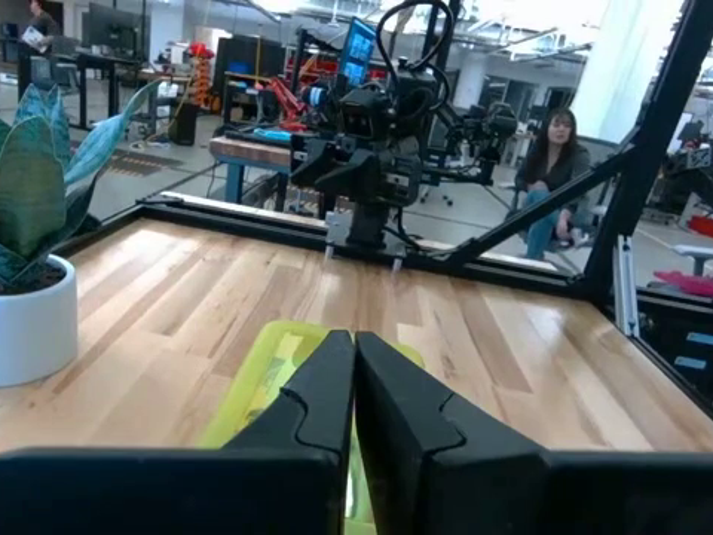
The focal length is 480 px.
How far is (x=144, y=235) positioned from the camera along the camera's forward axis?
2.207 feet

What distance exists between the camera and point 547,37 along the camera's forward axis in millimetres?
4337

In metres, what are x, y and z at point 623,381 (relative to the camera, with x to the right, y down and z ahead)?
(0.287, 0.123, 0.541)

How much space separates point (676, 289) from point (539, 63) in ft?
13.633

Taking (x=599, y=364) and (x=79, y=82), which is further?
(x=79, y=82)

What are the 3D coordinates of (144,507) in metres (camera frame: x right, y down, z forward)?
(-0.016, 0.018, 0.034)

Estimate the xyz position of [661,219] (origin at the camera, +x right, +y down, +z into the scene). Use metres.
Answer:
(3.257, -0.515, 5.409)

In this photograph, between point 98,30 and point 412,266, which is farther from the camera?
point 98,30

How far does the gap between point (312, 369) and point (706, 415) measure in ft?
1.852

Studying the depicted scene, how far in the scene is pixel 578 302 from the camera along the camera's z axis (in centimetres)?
75.9

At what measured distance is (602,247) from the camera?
0.736m

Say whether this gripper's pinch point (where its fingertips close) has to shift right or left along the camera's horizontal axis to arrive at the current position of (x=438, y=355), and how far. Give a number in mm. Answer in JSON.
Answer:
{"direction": "right", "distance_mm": 84}

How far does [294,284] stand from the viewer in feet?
2.009

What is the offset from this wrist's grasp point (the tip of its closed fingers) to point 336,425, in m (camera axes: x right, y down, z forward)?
(-0.004, 0.001, -0.046)

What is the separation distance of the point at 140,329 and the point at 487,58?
460.4cm

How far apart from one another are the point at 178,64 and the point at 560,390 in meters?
4.640

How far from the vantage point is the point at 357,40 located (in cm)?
284.3

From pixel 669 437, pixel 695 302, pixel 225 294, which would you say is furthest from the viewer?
pixel 695 302

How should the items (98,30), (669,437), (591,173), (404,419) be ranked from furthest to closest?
(98,30), (591,173), (669,437), (404,419)

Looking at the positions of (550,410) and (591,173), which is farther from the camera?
(591,173)

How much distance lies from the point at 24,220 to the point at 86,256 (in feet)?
0.952

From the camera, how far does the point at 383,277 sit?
2.288ft

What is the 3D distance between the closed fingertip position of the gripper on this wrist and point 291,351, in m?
0.354

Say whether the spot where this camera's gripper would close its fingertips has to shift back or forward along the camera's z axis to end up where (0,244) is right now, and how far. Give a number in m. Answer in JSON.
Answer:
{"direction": "forward", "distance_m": 0.198}

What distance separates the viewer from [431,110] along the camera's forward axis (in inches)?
23.30

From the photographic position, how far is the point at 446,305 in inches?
25.42

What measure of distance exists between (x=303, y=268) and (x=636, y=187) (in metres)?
0.480
